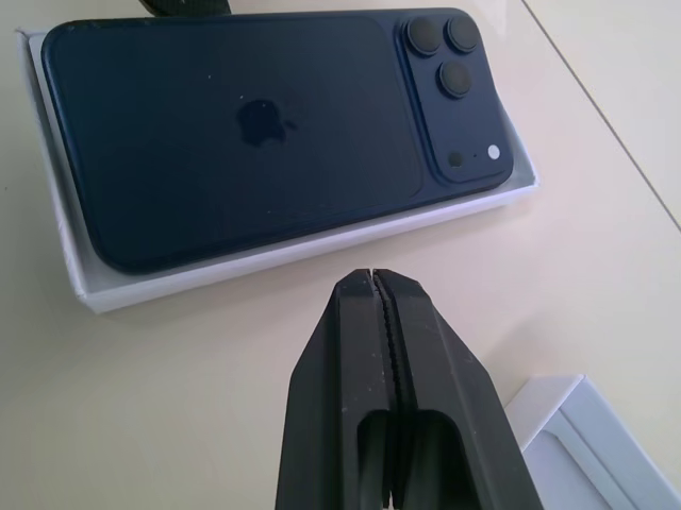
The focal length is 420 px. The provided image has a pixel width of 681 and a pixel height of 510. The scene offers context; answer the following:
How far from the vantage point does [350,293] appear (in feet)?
0.26

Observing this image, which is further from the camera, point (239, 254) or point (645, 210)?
point (645, 210)

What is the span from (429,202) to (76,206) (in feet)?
0.39

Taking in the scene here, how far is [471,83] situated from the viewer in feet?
0.57

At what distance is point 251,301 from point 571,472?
161mm

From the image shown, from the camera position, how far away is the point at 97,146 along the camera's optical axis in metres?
0.12

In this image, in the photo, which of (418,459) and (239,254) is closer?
(418,459)

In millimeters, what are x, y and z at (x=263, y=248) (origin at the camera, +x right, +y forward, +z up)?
(-23, 137, 2)

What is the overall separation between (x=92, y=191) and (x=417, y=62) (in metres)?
0.13

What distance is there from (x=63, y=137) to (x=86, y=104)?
0.039 ft

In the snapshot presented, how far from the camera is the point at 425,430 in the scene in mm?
59

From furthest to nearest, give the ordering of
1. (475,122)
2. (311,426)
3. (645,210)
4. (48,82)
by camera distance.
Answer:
(645,210)
(475,122)
(48,82)
(311,426)

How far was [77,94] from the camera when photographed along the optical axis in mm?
122

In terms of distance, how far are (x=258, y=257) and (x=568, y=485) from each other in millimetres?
170

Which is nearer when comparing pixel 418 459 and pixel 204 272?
pixel 418 459

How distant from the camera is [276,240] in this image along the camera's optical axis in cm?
13.6

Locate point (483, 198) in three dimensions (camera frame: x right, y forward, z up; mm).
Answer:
(67, 189, 26)

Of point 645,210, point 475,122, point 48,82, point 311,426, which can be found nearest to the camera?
point 311,426

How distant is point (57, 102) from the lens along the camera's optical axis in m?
0.12

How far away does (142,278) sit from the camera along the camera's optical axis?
12.6 cm

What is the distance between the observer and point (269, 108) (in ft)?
0.46

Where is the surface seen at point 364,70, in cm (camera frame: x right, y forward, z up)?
(1.1, 15.7, 6.9)

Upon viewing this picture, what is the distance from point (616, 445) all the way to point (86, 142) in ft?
0.78
